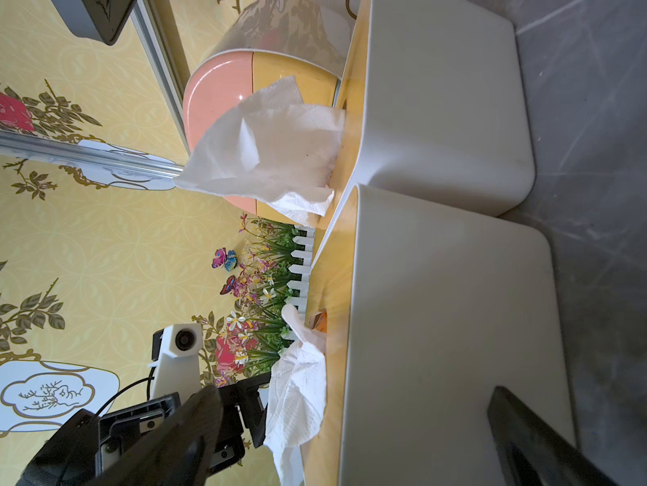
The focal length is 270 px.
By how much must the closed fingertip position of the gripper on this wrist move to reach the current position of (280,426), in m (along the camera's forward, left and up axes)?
(0.049, 0.032, -0.038)

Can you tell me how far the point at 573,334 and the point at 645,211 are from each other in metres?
0.049

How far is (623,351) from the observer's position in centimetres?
8.4

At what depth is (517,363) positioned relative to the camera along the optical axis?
0.098 meters

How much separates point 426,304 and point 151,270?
2.655 feet

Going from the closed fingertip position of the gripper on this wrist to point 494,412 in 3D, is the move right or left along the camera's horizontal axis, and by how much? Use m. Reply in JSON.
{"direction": "right", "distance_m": 0.047}

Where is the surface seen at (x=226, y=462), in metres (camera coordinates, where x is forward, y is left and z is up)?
(0.307, 0.103, -0.222)

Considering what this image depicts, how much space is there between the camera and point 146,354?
68.6 centimetres

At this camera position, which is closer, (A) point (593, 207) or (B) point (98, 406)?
(A) point (593, 207)

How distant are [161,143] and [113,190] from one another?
0.589ft

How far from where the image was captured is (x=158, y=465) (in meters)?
0.071

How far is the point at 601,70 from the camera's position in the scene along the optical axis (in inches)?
4.14

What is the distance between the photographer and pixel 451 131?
123mm

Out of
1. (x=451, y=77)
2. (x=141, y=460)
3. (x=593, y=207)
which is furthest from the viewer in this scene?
(x=451, y=77)

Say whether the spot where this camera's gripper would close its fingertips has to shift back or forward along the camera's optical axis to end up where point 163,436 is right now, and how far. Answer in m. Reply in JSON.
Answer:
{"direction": "back", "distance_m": 0.021}

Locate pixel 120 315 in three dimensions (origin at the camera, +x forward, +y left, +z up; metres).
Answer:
(0.704, 0.480, -0.162)

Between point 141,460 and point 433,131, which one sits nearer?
point 141,460

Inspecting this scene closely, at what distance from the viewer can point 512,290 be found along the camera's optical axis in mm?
107

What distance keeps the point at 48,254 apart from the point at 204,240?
1.090ft

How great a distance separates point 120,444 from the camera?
0.246 meters

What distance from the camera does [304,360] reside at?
140 mm

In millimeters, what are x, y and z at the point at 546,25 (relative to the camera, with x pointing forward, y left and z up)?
(137, -122, 111)

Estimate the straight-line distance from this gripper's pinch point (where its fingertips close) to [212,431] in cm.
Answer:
4.7

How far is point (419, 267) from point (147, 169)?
939 mm

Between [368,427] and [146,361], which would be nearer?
[368,427]

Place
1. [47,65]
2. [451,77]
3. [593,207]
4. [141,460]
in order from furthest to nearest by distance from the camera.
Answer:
[47,65], [451,77], [593,207], [141,460]
